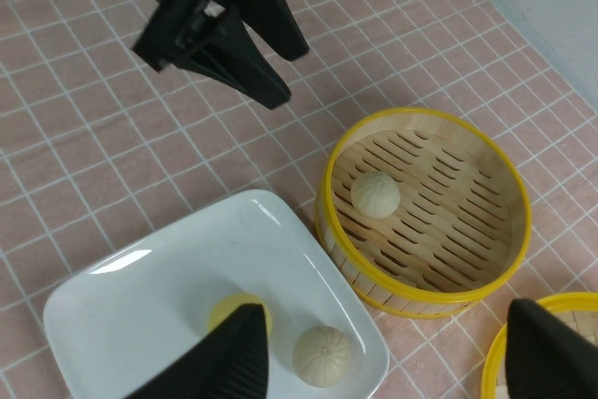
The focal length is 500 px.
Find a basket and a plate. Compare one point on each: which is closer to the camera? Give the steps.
Basket: pixel (424, 261), depth: about 52.2 cm
Plate: pixel (126, 312), depth: about 45.3 cm
Comparison: 45.3 < 52.2
Closer to the camera: plate
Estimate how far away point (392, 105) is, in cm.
65.0
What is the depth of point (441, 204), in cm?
56.0
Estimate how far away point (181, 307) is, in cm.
46.6
